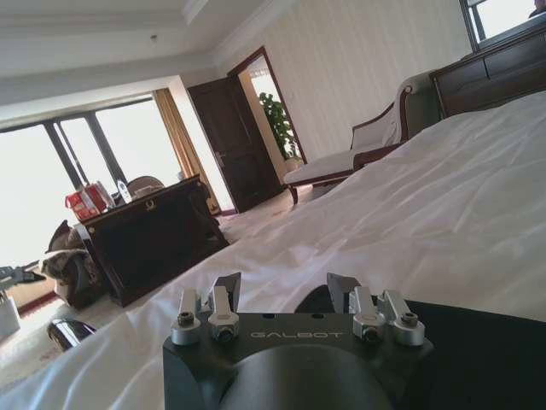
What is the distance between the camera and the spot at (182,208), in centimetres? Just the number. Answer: 349.6
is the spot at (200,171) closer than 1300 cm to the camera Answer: Yes.
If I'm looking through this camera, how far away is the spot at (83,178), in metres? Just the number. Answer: 4.420
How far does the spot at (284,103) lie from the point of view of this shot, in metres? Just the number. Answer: 4.583
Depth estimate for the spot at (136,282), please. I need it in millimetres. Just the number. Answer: 2971
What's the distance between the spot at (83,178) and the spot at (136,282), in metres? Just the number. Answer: 2.207
